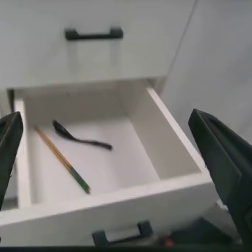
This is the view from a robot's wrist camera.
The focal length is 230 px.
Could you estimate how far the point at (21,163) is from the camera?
37.1 cm
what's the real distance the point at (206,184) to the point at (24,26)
39.9 cm
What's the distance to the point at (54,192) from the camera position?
43.6 cm
